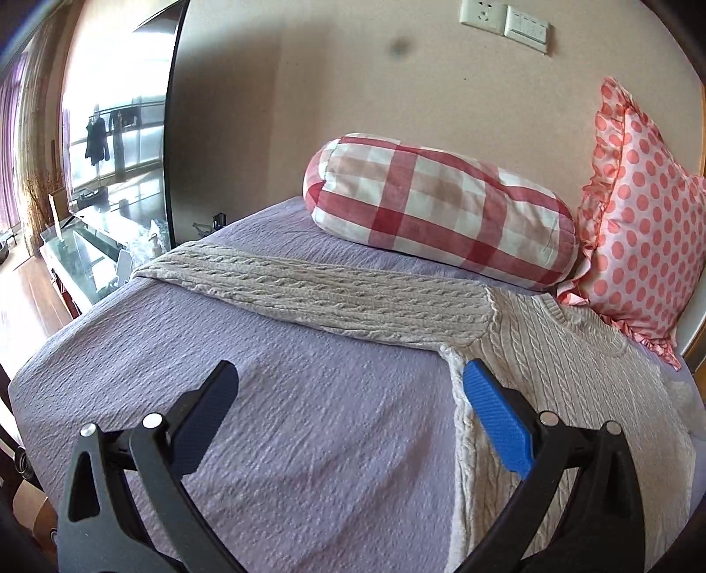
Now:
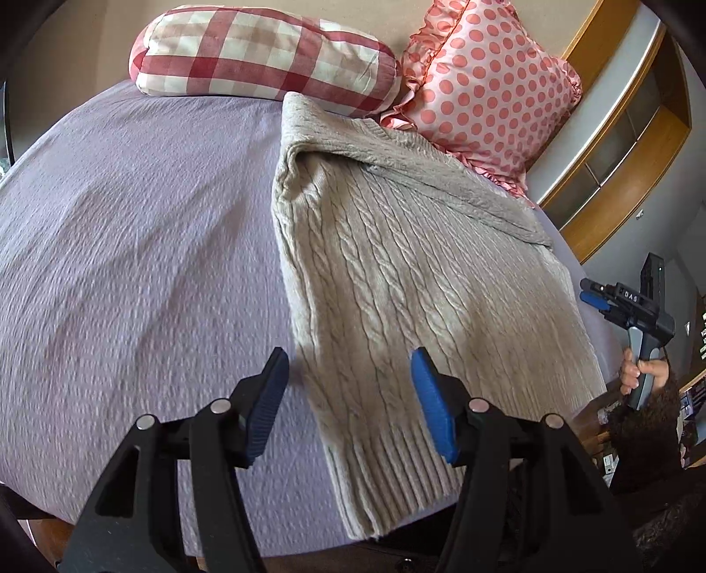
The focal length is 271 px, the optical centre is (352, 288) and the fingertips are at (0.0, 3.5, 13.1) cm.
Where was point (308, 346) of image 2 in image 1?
out of view
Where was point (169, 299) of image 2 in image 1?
[338, 534]
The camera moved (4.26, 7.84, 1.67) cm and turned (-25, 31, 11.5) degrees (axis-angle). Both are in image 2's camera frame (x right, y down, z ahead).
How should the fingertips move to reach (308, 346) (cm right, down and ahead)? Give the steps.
Match in image 1: out of view, so can't triangulate
Depth ≈ 12.5 cm
Right of the camera = (x - centre x) × depth / focal length = (308 - 352) × 12.5 / 271 = -2.0 cm
Down from the camera = (y - centre y) × depth / focal length = (346 - 288) × 12.5 / 271 = 2.7 cm
Offset = (right, down, depth) - fingertips = (-2.0, 2.7, 12.5) - (0.0, 3.5, 13.1) = (-2.0, -0.8, -0.6) cm
Would closing now pinch that exact spot? maybe
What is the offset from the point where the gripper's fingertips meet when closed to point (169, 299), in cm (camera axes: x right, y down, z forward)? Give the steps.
Match in image 1: (338, 534)
Lens distortion: too large to triangulate
Depth ≈ 11.5 cm
Right of the camera ≈ -9.4 cm
Down from the camera ≈ 0.5 cm
Offset = (right, down, depth) - fingertips = (-9.4, 0.5, 11.5) - (0.0, 3.5, 13.1) = (-9.4, -3.0, -1.6) cm
Would closing now pinch that exact spot? no
